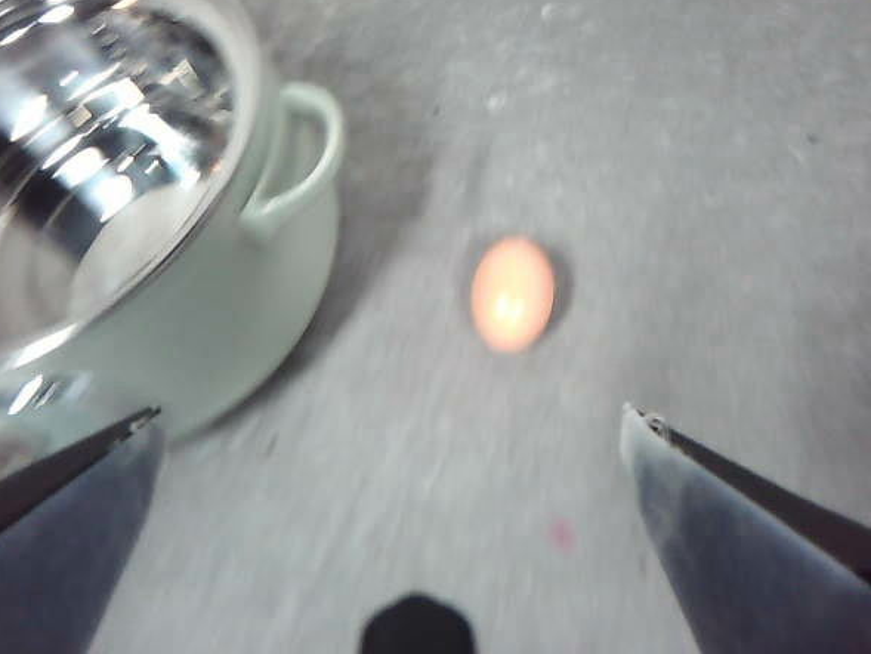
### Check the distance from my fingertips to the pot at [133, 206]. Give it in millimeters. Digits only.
354

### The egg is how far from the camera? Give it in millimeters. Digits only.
338

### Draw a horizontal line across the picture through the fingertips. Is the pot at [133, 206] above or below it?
above

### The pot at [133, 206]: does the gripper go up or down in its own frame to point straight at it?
down

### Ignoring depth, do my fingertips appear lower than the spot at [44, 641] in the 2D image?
no

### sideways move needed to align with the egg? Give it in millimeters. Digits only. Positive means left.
-54

